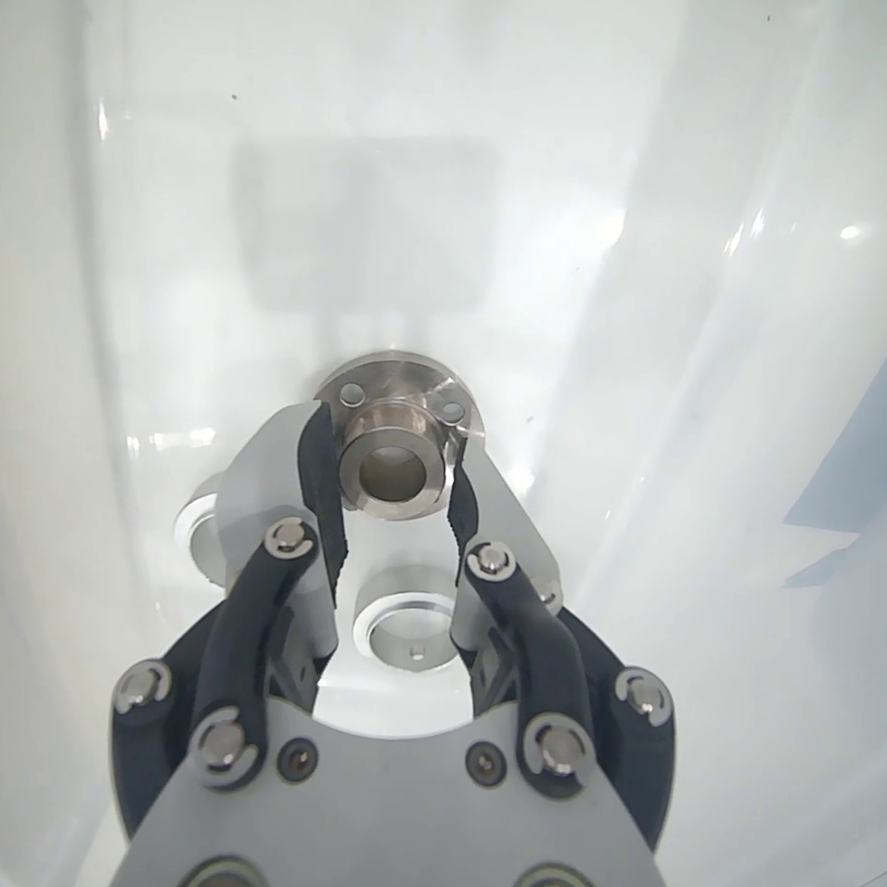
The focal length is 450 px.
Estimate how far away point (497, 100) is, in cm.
10.2
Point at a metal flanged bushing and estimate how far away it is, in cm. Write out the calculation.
Location: (403, 413)
Endpoints: (384, 353), (426, 514)
Apparent size = √((426 − 384)² + (514 − 353)²) = 166 px
Actual size ≈ 4.9 cm
Distance = focal length × actual size ÷ apparent size = 450 × 4.9 ÷ 166 = 13.3 cm
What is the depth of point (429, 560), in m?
0.17
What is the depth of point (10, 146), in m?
0.11
